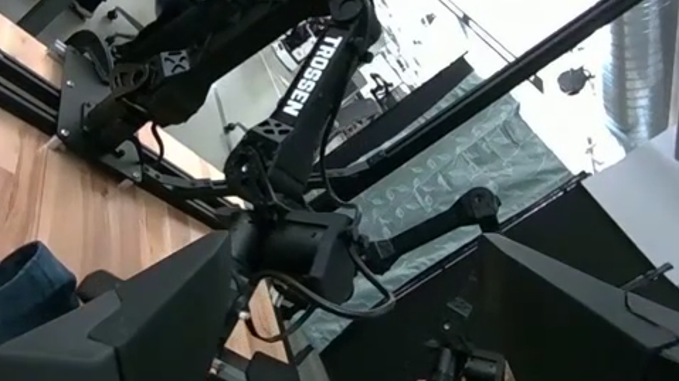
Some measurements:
- Figure out whether point (141, 380) or point (348, 20) is nearer the camera. Return JSON.
- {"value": "point (141, 380)"}
- Estimate how far from the lens point (201, 356) is. Give it in metres. Return JSON.
- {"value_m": 0.085}
- How much distance separates the camera from point (546, 183)? Give it in metres. Return JSON.
- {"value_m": 2.429}
- So how far away from us is point (474, 105) in this picture? Give it in metres. Return JSON.
- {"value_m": 0.776}
- I need to know which of point (209, 228) and point (203, 349) is farther from the camera. Return JSON.
- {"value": "point (209, 228)"}
- Between point (141, 380) and point (201, 356), what's the distance? Give it in metres. Return JSON.
- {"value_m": 0.024}
